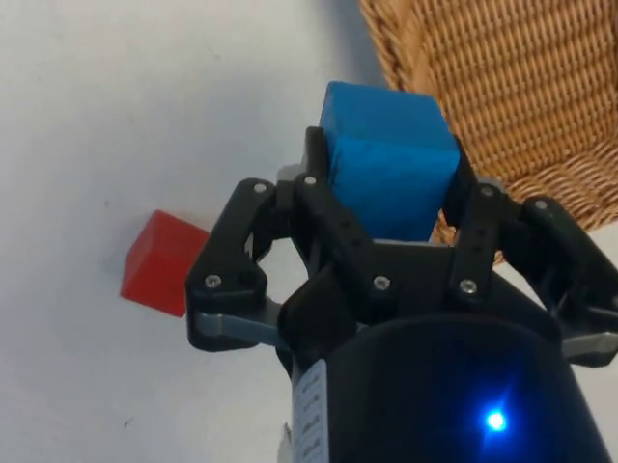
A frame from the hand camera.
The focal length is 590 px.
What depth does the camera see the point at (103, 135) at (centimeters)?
39.7
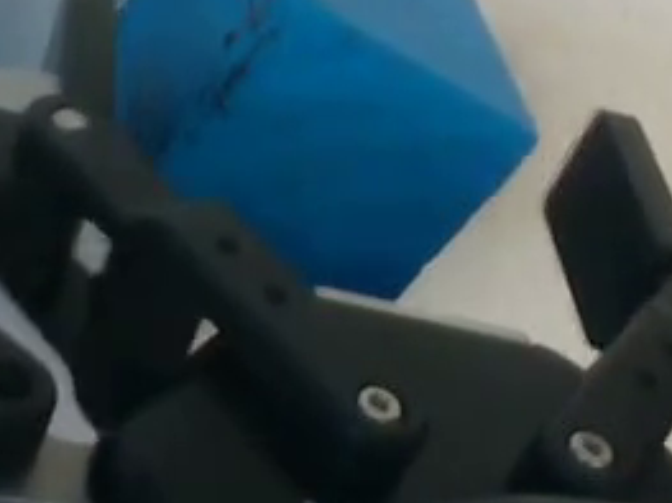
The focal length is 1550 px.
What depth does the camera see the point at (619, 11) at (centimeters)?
28.6
